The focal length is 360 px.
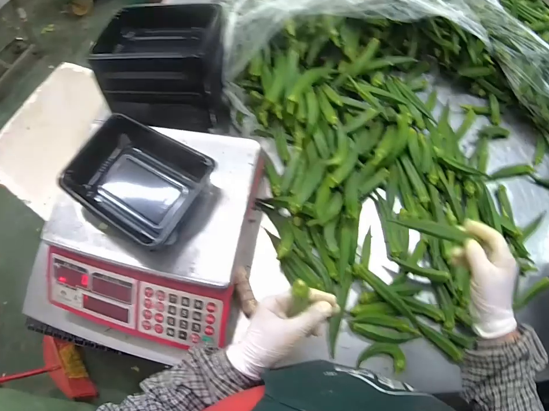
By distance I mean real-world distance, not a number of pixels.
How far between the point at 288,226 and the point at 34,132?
0.84 metres

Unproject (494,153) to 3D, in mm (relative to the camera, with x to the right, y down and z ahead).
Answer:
(455, -102, 628)

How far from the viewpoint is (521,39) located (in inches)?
23.13

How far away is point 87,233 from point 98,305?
4.41 inches

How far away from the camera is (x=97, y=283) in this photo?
0.47 metres

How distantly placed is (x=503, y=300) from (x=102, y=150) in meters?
0.56

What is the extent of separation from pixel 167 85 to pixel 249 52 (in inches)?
6.66

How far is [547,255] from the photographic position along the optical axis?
1.771 feet

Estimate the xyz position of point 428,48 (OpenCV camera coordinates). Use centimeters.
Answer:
(36.9, -37.5, 73.5)

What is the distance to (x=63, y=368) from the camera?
114.0 cm

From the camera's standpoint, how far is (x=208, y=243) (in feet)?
1.47

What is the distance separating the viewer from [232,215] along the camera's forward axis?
1.521 ft

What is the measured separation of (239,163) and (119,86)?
25.5 cm

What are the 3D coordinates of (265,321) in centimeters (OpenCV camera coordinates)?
(-1.1, 12.2, 36.2)

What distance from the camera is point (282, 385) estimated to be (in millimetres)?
252

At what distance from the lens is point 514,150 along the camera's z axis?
2.089ft

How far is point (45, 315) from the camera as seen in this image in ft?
1.60
